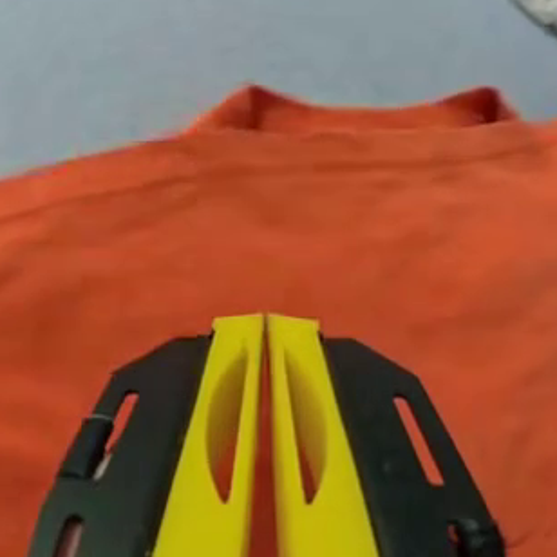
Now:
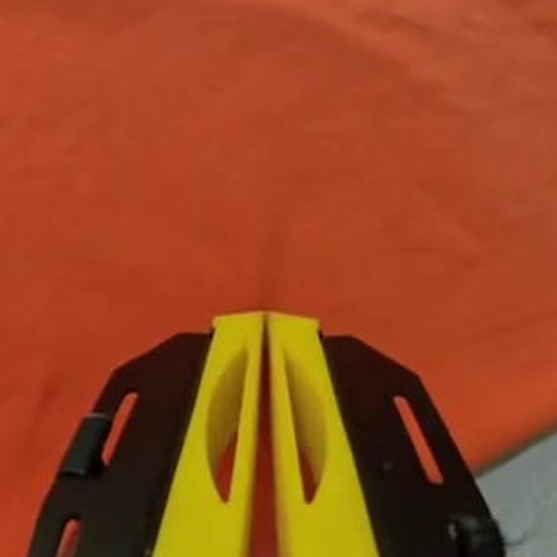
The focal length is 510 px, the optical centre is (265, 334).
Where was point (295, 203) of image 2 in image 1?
out of view
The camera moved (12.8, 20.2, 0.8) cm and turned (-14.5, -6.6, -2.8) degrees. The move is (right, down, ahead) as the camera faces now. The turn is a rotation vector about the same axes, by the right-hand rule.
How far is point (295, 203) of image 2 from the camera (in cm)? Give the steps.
In image 1: out of view, so can't triangulate
Depth by eye ≈ 23.5 cm
